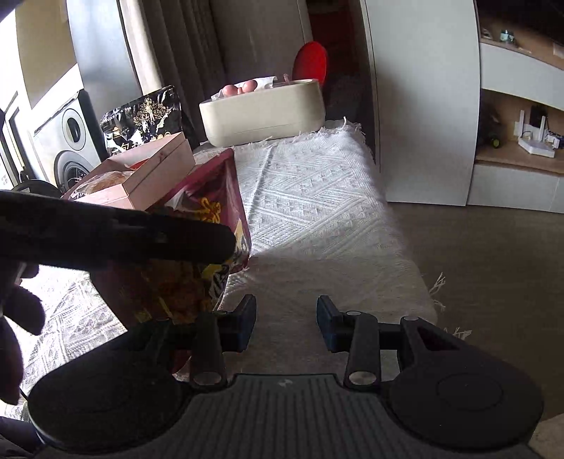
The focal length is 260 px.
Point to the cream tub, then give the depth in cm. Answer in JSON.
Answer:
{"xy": [263, 117], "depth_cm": 44.5}

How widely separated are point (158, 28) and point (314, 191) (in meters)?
0.618

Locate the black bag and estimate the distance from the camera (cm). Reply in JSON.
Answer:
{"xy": [141, 117], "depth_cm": 47.3}

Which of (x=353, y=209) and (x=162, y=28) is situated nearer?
(x=353, y=209)

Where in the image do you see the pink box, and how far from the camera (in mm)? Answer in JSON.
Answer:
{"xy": [148, 177], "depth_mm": 307}

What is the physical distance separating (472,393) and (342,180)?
0.282m

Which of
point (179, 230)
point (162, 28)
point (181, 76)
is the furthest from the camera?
point (181, 76)

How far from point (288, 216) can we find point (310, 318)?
0.400 feet

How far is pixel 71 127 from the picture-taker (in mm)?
719

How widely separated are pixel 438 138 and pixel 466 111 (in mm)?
181

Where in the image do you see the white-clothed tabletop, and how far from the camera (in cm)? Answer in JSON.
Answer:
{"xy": [317, 198], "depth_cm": 27.9}

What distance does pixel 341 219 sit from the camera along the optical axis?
0.242m

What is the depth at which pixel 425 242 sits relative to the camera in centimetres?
93.5

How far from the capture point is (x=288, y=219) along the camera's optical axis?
25.7 centimetres

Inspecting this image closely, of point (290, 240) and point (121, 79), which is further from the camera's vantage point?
point (121, 79)

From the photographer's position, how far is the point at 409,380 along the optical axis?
5.1 cm

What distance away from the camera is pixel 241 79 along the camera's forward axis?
0.797 metres

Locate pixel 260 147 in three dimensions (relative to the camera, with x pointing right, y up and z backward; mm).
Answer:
(-44, 164, -452)

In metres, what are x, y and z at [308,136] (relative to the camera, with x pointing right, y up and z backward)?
(0.042, 0.181, -0.440)

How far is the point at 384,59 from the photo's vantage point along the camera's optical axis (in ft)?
2.479

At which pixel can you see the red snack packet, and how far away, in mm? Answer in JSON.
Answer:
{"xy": [183, 288], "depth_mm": 131}

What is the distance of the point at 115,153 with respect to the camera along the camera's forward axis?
0.517 meters
